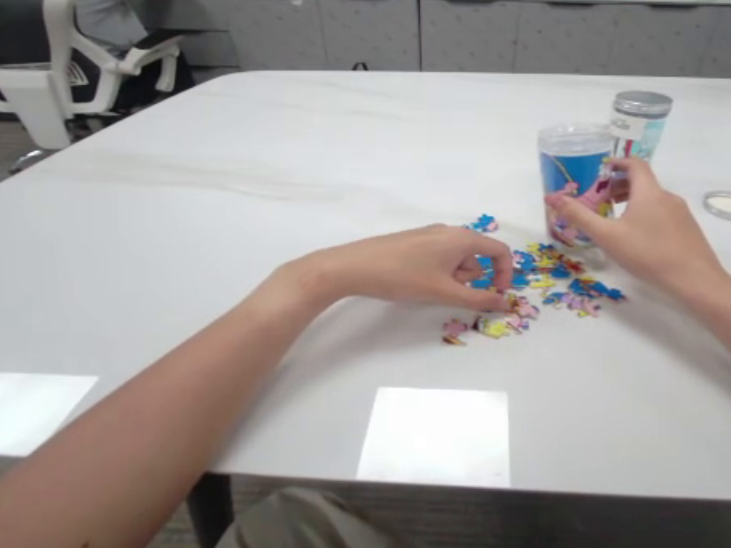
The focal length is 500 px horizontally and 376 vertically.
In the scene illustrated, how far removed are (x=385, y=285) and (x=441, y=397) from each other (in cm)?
8.7

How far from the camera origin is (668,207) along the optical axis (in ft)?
0.960

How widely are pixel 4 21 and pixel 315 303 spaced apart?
1995mm

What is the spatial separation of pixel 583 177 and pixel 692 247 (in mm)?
95

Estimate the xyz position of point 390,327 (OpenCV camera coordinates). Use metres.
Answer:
(0.020, 0.044, 0.352)

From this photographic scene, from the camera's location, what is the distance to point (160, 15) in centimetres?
210.9

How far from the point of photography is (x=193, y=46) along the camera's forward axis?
6.495ft

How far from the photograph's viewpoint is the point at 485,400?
0.975 feet

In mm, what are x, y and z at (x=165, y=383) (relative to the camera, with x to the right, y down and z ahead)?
(-88, 63, 278)

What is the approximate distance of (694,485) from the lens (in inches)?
9.88

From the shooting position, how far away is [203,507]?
28.51 inches

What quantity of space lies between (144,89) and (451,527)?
203.4 cm

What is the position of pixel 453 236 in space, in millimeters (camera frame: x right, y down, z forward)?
(58, -33, 315)

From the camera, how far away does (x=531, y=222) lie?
0.433m

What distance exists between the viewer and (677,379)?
0.937ft

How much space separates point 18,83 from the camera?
1736mm
